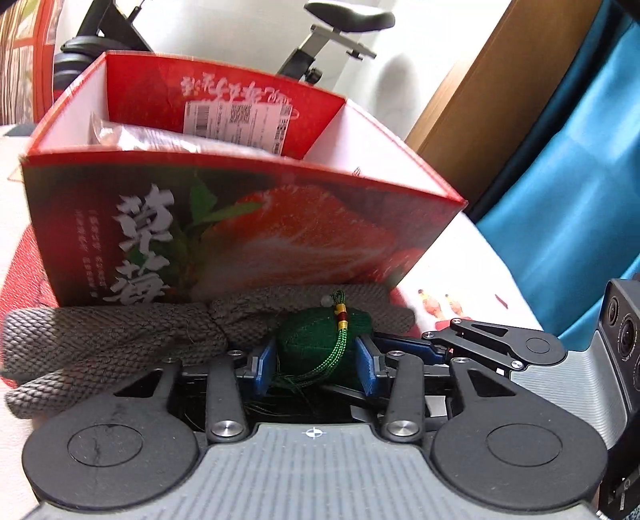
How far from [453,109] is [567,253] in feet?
1.284

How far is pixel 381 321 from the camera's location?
222mm

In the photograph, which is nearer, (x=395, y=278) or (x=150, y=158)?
(x=150, y=158)

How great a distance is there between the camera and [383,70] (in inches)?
29.88

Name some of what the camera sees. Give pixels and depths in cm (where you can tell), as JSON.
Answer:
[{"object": "blue curtain", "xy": [567, 180]}, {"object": "red strawberry box", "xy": [248, 223], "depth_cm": 15.1}, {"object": "small green woven pouch", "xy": [315, 343], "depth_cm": 15.4}]

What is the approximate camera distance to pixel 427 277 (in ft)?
1.198

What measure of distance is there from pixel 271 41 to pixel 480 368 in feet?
3.678

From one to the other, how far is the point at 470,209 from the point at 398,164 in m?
0.639

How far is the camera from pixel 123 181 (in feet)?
0.328

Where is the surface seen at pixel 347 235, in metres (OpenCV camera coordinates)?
(0.021, -0.022, 0.194)

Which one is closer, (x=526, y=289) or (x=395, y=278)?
(x=395, y=278)

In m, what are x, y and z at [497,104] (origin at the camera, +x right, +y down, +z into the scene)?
(0.443, -0.400, 0.544)

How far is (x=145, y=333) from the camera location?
0.142 m

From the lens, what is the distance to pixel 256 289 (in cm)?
19.4

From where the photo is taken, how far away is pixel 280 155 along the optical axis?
0.376 m

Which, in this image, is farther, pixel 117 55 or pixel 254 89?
pixel 254 89

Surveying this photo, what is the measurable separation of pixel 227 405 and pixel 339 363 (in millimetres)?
90

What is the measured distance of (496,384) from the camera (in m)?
0.075
